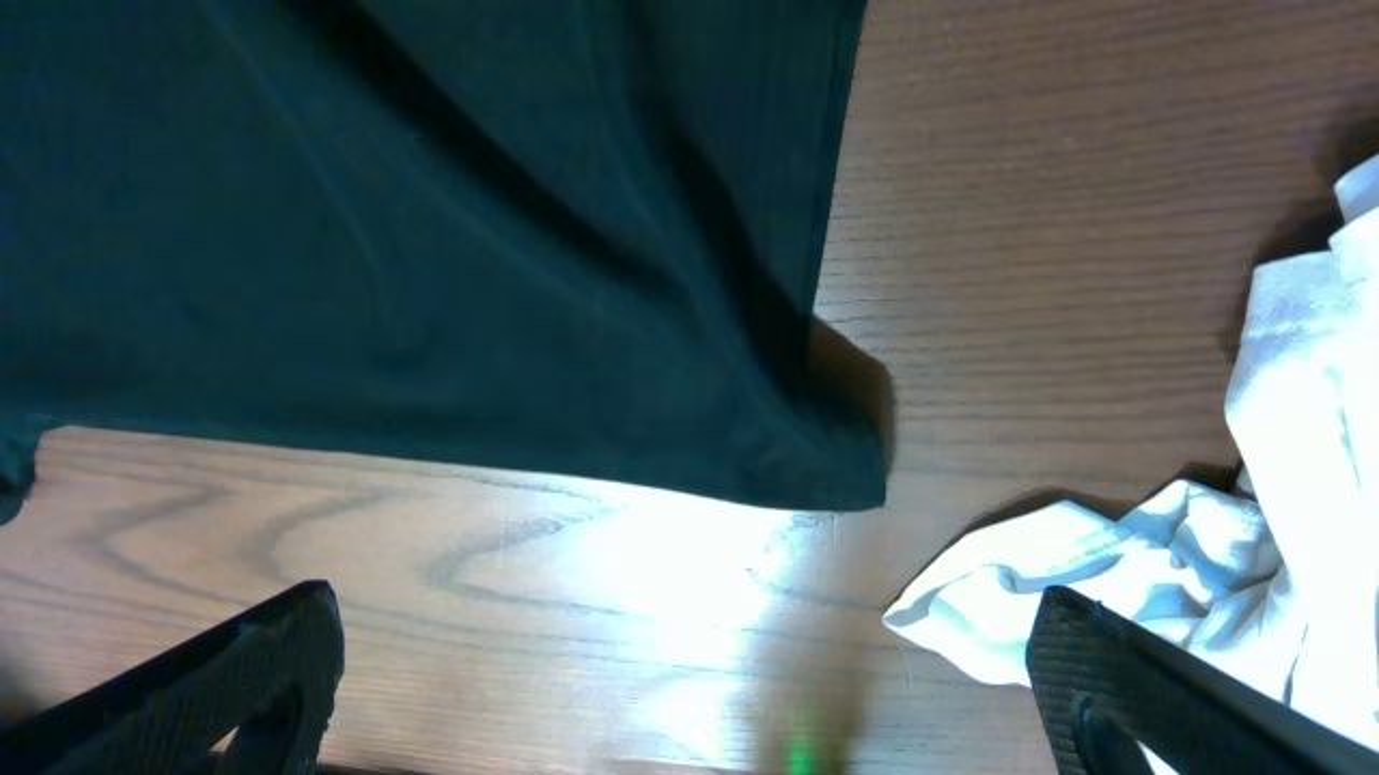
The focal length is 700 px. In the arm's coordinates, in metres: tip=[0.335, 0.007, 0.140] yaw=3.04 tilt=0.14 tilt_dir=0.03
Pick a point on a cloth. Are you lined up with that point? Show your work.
Cloth: pixel (1237, 569)
Where the gripper would land: (752, 292)
Offset right in the picture ≈ 0.163 m
Offset up in the picture ≈ -0.080 m
Picture right, in the arm's axes = (cos(yaw), sin(yaw)) = (cos(3.04), sin(3.04)) = (-0.995, 0.101)
Picture up, in the arm's axes = (-sin(yaw), cos(yaw)) = (-0.101, -0.995)
Move = offset right × picture right + offset up × picture up = 0.163 × (-0.995, 0.101) + (-0.080) × (-0.101, -0.995) = (-0.154, 0.096) m
Target = tip + move = (0.335, 0.007) + (-0.154, 0.096) = (0.181, 0.103) m
Length of the move = √((-0.154)² + 0.096²) = 0.181 m
Lined up (within 0.02 m)? 0.181 ≥ 0.02, so no
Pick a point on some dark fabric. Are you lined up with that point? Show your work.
Dark fabric: pixel (410, 227)
Where the gripper would land: (752, 292)
Offset right in the picture ≈ -0.120 m
Offset up in the picture ≈ 0.017 m
Picture right, in the arm's axes = (cos(yaw), sin(yaw)) = (cos(3.04), sin(3.04)) = (-0.995, 0.101)
Picture up, in the arm's axes = (-sin(yaw), cos(yaw)) = (-0.101, -0.995)
Move = offset right × picture right + offset up × picture up = -0.120 × (-0.995, 0.101) + 0.017 × (-0.101, -0.995) = (0.118, -0.029) m
Target = tip + move = (0.335, 0.007) + (0.118, -0.029) = (0.453, -0.022) m
Length of the move = √(0.118² + (-0.029)²) = 0.122 m
Lined up (within 0.02 m)? 0.122 ≥ 0.02, so no
